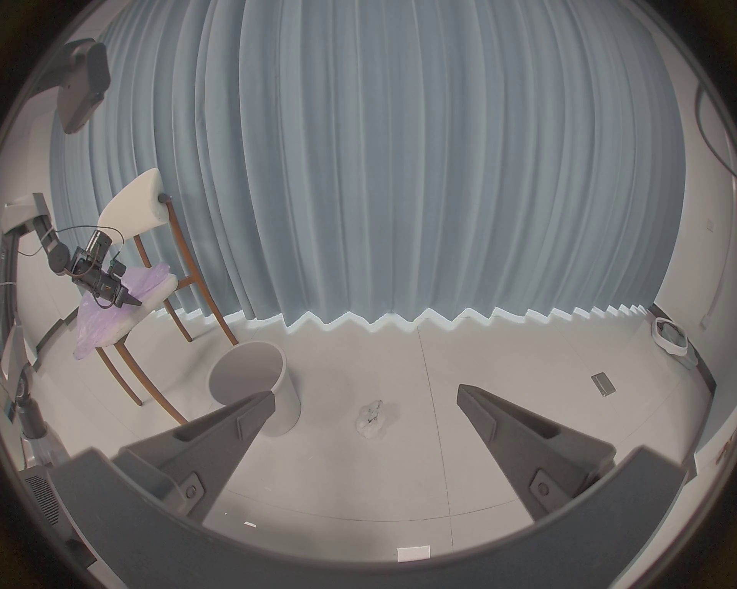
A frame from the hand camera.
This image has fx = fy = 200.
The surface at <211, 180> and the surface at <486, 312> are 135.4 centimetres apart.
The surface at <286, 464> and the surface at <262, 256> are 81.1 centimetres apart.
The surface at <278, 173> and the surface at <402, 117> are 49.2 centimetres apart.
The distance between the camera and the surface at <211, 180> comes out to 58.4 centimetres.
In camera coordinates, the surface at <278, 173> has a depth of 65.0 centimetres.
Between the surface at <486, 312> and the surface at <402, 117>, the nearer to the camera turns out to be the surface at <402, 117>.
